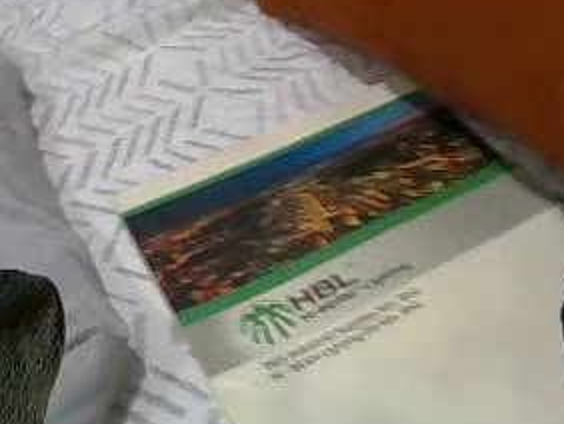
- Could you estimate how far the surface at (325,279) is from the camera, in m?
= 0.406
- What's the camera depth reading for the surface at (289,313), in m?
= 0.393
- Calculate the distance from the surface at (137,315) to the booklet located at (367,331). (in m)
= 0.115
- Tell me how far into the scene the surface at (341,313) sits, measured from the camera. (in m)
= 0.390
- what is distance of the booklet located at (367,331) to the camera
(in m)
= 0.381
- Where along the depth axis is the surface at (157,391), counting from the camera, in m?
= 0.371
